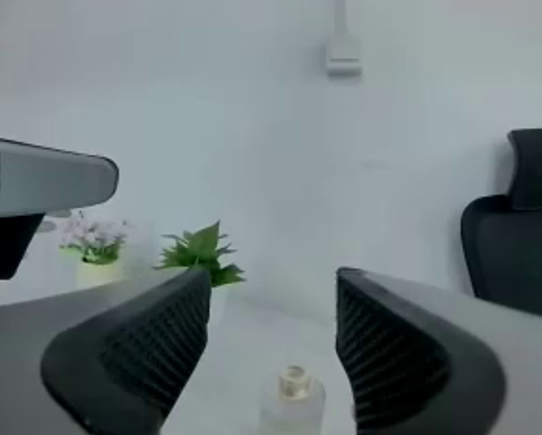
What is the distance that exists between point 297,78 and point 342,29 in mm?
177

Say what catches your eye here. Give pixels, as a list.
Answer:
- container [293,409]

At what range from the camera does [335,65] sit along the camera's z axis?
0.575m

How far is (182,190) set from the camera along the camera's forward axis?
0.728m

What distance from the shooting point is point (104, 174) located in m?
0.140

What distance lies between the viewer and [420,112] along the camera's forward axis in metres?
0.596

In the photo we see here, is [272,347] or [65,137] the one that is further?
[65,137]

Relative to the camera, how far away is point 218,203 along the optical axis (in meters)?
0.713

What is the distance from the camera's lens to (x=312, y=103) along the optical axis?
0.637 metres

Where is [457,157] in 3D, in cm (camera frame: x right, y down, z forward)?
(44.0, -11.4, 59.6)

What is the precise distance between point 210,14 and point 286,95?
0.340 m

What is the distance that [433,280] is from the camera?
2.116 feet

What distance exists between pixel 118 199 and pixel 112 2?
0.674 meters

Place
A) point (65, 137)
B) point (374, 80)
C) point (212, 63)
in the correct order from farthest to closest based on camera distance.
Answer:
point (65, 137)
point (212, 63)
point (374, 80)

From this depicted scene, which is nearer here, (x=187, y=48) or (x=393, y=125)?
(x=393, y=125)

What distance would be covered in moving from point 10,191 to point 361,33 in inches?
29.24

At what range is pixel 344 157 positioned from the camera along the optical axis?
0.643 meters

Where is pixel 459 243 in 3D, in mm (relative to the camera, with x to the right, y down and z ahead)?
(436, 83, 623)
